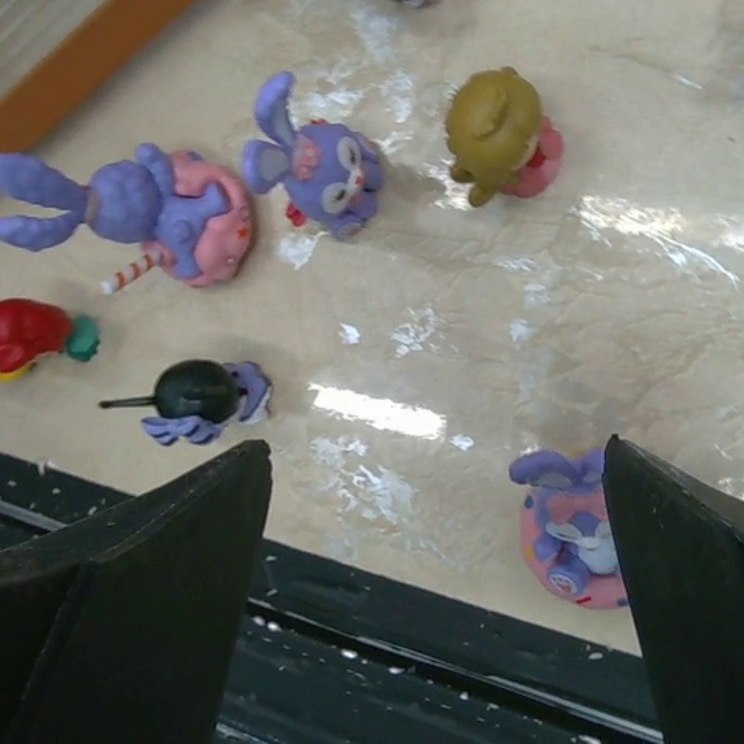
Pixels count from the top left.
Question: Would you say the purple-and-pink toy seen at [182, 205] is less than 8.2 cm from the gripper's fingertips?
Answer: Nope

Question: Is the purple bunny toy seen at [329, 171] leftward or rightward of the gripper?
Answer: Left

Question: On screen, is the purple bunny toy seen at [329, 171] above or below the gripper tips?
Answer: Above

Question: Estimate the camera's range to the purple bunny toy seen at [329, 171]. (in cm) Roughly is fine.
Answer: About 22 cm

